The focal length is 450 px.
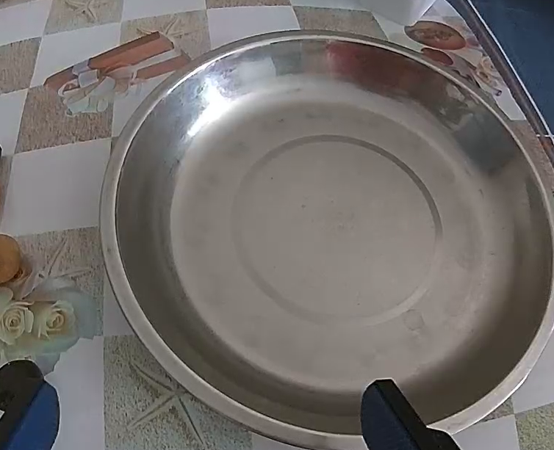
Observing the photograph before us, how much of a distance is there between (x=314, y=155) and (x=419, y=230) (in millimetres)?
72

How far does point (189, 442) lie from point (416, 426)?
123mm

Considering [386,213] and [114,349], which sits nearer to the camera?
[114,349]

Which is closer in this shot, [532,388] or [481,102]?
[532,388]

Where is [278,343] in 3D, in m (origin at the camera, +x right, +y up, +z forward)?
(0.001, -0.054, 0.202)

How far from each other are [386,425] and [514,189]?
0.615ft

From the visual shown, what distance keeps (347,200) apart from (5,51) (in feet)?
0.939

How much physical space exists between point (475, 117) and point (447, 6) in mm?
171

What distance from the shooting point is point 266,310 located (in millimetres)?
210

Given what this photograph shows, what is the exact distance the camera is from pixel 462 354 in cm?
20.1

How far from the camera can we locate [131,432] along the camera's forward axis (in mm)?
177

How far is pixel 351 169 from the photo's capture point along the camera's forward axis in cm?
25.3

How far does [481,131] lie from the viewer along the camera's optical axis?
0.815 feet

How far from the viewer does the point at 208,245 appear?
22.3 centimetres

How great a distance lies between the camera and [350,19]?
326 millimetres

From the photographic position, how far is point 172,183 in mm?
234

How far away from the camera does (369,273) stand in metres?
0.223

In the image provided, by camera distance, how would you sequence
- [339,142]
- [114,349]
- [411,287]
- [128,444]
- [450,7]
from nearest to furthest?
[128,444] < [114,349] < [411,287] < [339,142] < [450,7]

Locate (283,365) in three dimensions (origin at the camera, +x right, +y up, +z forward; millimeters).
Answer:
(4, -63, 197)

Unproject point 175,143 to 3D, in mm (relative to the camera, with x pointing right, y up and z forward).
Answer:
(-54, 45, 239)

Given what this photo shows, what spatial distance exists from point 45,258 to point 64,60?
0.534ft

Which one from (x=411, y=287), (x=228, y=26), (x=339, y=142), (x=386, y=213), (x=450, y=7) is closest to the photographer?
(x=411, y=287)

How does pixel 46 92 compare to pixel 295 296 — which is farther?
pixel 46 92
